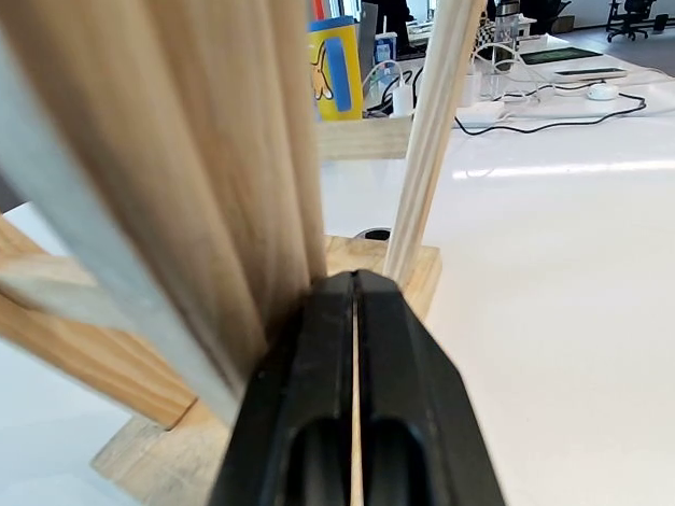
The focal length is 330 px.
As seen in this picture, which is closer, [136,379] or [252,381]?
[252,381]

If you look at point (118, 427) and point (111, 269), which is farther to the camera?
point (118, 427)

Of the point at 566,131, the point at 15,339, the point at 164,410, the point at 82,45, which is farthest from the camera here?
the point at 566,131

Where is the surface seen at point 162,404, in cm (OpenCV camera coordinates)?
(-10.3, 8.9, 19.0)

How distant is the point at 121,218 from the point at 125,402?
0.540 feet

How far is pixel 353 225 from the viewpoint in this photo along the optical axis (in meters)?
0.391

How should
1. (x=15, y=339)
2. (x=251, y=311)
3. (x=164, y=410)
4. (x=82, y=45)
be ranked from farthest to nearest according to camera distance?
(x=164, y=410) > (x=15, y=339) > (x=251, y=311) > (x=82, y=45)

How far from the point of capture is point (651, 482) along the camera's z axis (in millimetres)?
140

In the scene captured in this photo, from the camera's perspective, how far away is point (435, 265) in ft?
0.952

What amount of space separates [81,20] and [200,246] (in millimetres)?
35

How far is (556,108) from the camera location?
65.3cm

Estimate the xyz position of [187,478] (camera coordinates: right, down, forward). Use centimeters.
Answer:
(-8.2, 12.4, 17.5)

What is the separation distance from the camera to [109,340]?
16.2 cm

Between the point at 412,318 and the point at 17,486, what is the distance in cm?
27.1

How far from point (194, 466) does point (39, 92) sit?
201 millimetres

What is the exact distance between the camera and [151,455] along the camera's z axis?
0.189 metres

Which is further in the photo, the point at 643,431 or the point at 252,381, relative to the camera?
the point at 643,431

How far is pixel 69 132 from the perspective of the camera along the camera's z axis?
0.047 metres

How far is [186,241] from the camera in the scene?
0.200 ft

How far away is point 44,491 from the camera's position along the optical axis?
0.604ft

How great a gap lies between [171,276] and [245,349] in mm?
22

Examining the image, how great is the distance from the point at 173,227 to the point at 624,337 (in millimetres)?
270

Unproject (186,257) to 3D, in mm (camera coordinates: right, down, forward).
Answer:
(-28, 1, 62)
